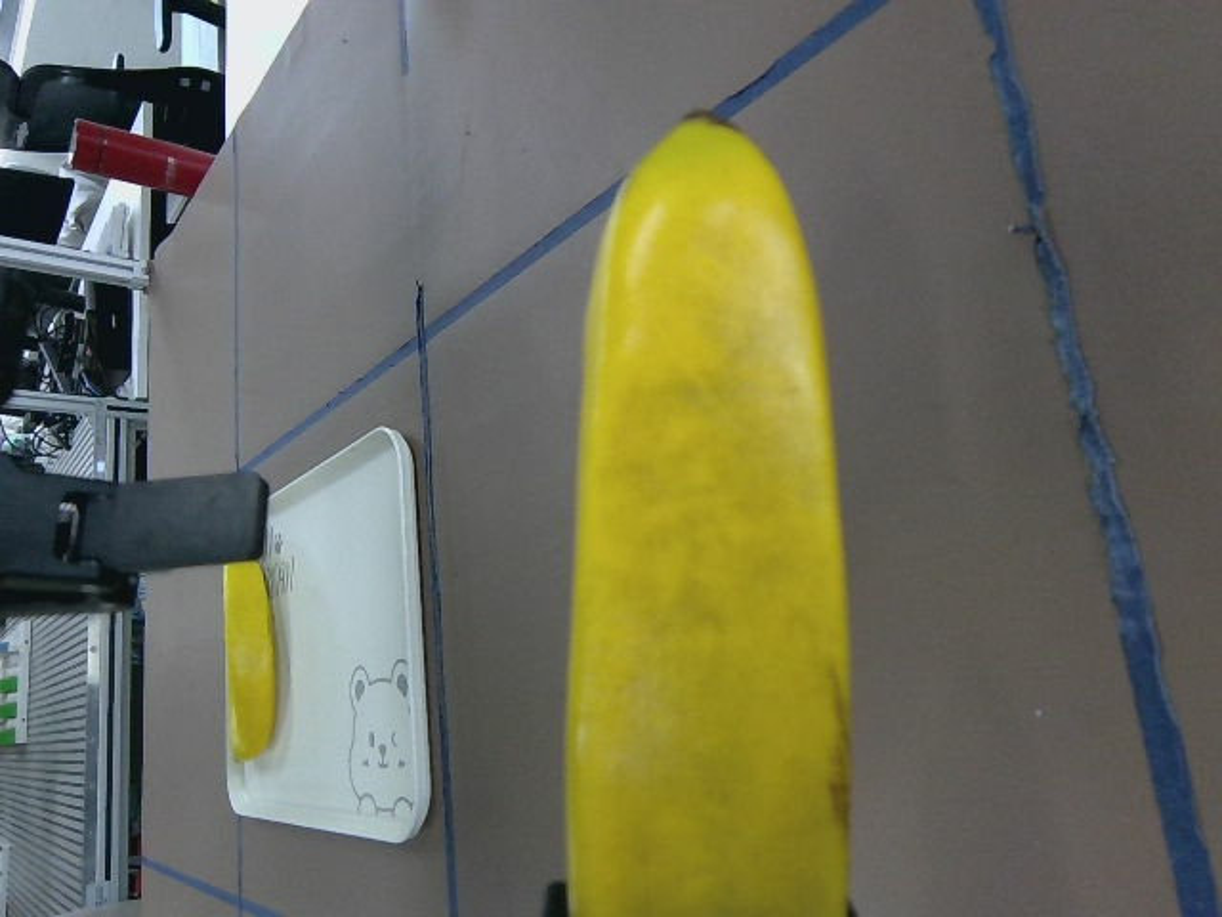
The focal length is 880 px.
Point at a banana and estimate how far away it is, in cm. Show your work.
Location: (711, 616)
Edge pixels: (579, 515), (839, 515)
Apparent span = 839 − 579 = 260 px
Physical span ≈ 3.6 cm
Depth = focal length × physical span ÷ apparent span = 880 × 3.6 ÷ 260 = 12.2 cm
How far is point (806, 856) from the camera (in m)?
0.106
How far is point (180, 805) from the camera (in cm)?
96.8
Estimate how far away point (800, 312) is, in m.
0.125
